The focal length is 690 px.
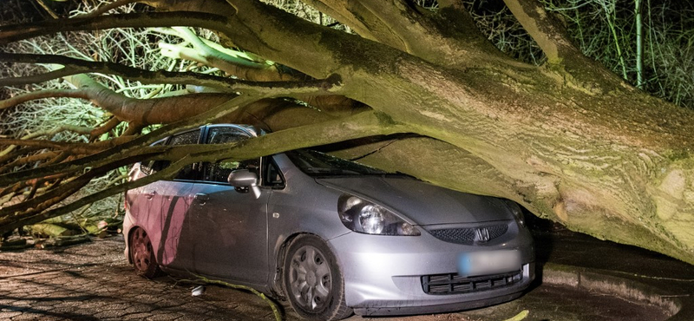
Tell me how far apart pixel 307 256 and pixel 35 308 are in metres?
2.46

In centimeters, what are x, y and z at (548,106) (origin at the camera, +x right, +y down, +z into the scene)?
(109, -29, 374)

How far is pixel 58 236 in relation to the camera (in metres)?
10.1

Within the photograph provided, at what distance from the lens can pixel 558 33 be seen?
424 cm

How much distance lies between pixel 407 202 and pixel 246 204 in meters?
1.39

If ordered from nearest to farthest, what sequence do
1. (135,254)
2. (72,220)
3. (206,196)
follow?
(206,196), (135,254), (72,220)

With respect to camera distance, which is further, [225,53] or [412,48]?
[225,53]

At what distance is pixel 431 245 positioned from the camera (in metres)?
4.78

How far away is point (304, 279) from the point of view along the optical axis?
514 cm

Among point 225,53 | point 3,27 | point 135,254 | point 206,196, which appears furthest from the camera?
point 225,53

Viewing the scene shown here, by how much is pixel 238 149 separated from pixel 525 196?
190 cm

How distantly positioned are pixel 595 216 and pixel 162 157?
9.78 feet

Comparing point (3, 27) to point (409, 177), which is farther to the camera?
point (409, 177)

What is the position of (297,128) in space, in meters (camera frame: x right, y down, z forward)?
(-0.33, -0.21, 4.57)

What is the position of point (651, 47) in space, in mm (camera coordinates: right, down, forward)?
(4022, -1493, 9117)

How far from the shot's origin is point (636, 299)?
5.66 m

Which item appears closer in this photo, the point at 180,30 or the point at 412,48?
the point at 412,48

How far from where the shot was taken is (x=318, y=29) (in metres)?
4.57

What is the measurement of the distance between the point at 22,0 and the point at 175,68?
26.7 feet

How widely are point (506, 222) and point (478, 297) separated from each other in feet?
2.39

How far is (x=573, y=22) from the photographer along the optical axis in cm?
1046

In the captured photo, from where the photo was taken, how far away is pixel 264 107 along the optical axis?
656 cm

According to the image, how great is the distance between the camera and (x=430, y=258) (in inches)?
187
